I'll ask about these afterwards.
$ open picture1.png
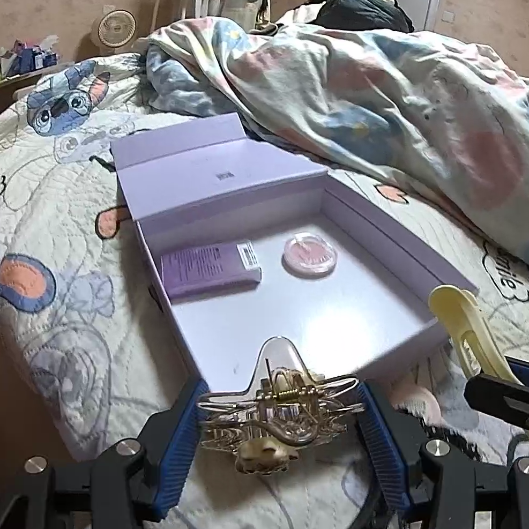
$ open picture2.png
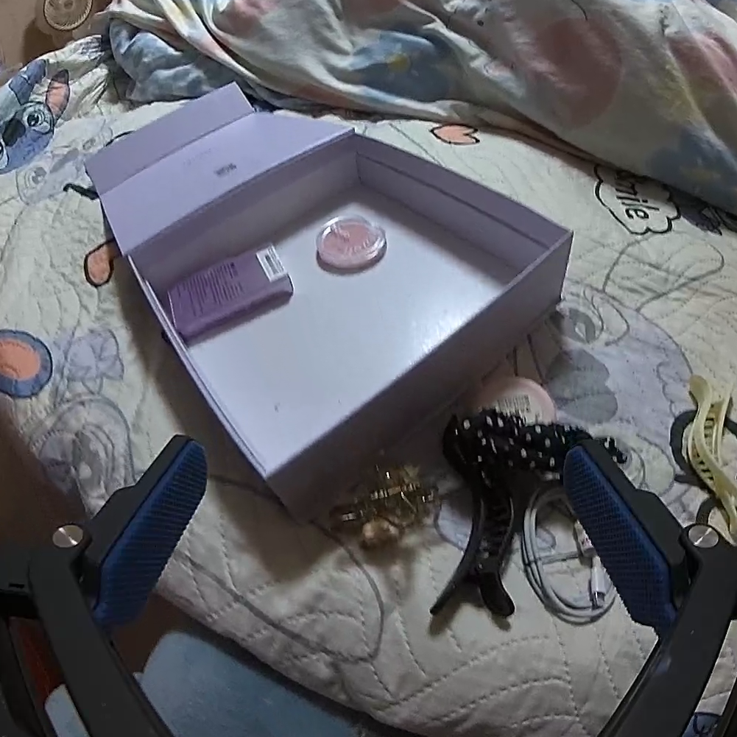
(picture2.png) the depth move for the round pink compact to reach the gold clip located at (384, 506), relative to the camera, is closer
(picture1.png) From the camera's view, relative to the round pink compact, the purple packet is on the left.
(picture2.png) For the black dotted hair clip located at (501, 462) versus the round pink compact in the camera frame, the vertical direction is down.
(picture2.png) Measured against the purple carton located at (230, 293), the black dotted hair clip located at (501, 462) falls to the right in the image.
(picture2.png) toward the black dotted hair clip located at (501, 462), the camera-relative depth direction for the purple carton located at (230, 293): closer
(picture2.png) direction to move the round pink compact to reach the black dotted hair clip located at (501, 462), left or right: right
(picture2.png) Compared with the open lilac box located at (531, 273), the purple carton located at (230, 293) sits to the left in the photo.
